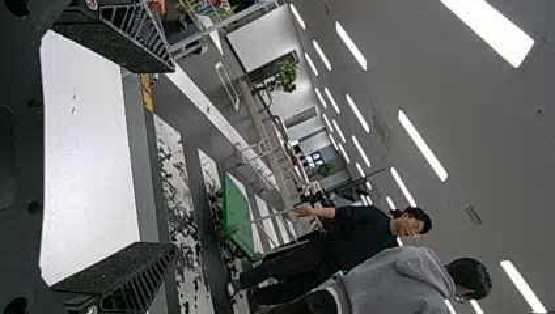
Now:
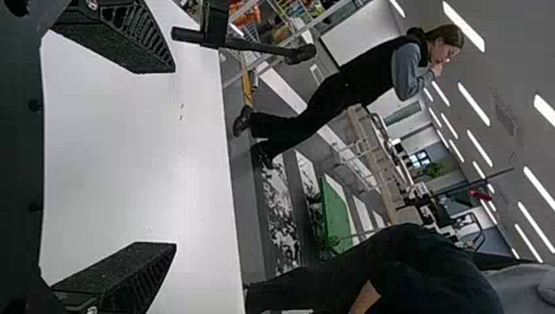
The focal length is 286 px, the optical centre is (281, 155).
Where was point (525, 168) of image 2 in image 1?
[392, 168]
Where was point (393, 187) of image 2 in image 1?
[291, 186]
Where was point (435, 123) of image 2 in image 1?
[327, 128]
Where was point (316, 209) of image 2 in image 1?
[218, 208]
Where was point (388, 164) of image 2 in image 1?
[287, 164]
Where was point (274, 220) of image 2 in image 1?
[174, 221]
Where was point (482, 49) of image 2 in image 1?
[364, 67]
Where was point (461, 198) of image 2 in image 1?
[346, 194]
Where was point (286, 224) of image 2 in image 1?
[186, 225]
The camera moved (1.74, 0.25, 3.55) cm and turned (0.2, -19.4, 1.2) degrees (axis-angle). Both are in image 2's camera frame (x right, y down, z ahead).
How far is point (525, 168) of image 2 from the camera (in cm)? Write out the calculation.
Same point in image 1: (392, 168)
Lens distortion: small
Corrected for the turn = (392, 168) rotated by (-0.2, 19.4, -1.2) degrees = (527, 168)
Disparity in x = 527 - 525 = 2 px, too small to triangulate
Estimated depth ≈ 503.7 cm
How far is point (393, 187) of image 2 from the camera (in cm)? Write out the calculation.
Same point in image 1: (291, 186)
Lens distortion: small
Corrected for the turn = (291, 186) rotated by (-0.2, 19.4, -1.2) degrees = (394, 188)
Disparity in x = 394 - 393 = 1 px, too small to triangulate
Estimated depth ≈ 593.2 cm
